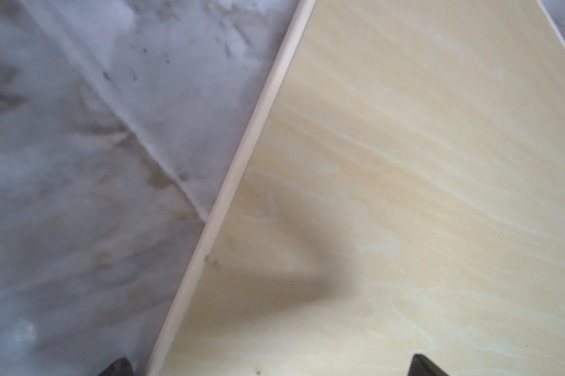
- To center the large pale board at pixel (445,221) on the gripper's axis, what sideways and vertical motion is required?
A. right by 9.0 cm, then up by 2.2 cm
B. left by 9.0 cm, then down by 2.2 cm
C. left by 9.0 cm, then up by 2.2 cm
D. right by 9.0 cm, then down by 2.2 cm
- A
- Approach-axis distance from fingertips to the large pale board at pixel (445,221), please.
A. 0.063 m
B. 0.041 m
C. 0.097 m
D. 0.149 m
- A
